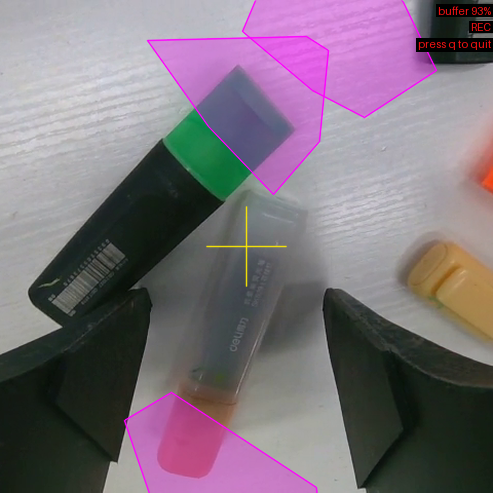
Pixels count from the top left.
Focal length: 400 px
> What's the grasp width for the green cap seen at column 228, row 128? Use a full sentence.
The real width of the green cap seen at column 228, row 128 is roughly 3.2 centimeters.
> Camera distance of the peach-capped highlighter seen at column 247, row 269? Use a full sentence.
The z-distance from the camera to the peach-capped highlighter seen at column 247, row 269 is 14.1 centimeters.
